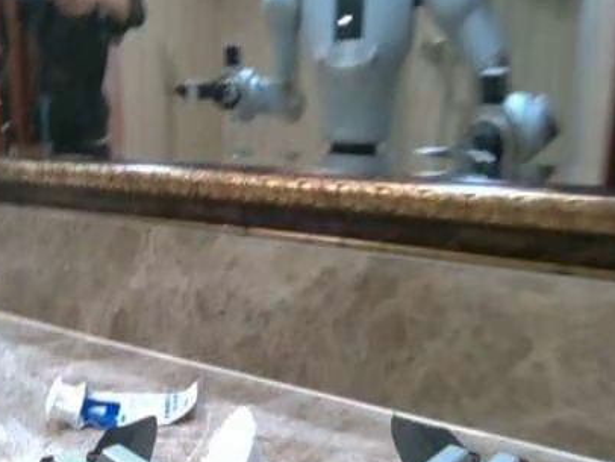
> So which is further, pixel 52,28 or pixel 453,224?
pixel 52,28
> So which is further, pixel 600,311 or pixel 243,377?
pixel 243,377
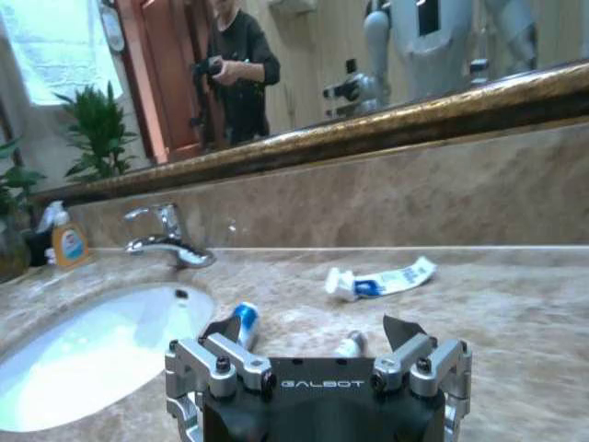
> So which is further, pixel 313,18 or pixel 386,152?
pixel 313,18
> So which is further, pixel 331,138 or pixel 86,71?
pixel 86,71
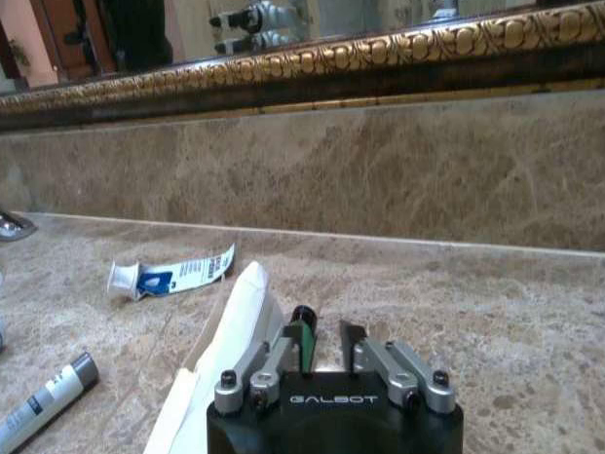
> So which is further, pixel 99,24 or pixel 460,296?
pixel 99,24
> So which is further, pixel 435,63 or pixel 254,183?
pixel 254,183
